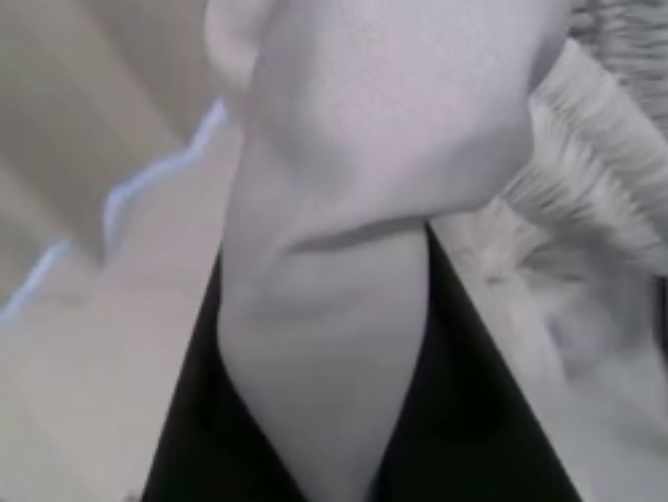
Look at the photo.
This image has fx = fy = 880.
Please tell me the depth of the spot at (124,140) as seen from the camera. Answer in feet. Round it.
5 ft, roughly.

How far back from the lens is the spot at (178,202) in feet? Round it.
It's 5 ft away.

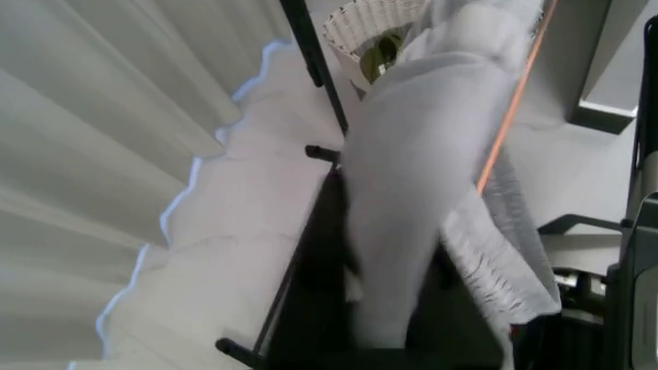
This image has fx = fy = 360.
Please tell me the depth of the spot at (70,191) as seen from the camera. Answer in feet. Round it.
3 ft, roughly.

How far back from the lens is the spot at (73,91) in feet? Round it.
It's 3 ft away.

